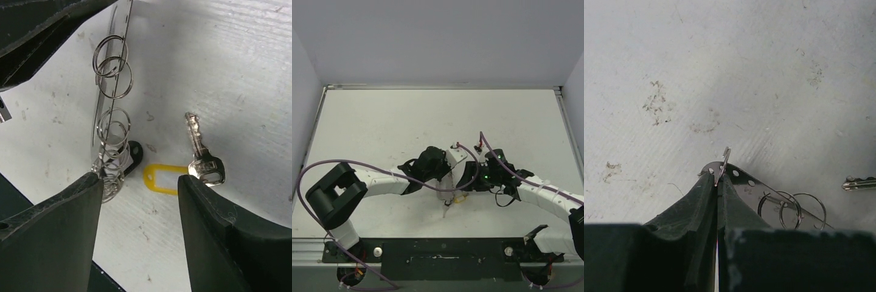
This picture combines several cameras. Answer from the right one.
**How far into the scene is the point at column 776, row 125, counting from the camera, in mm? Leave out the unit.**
194

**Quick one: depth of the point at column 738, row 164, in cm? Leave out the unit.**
19.8

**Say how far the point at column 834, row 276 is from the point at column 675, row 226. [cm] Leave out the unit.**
5.4

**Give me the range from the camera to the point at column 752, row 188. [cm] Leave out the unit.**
18.8

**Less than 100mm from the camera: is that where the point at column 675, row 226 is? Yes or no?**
yes

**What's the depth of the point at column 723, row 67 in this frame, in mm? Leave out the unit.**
209

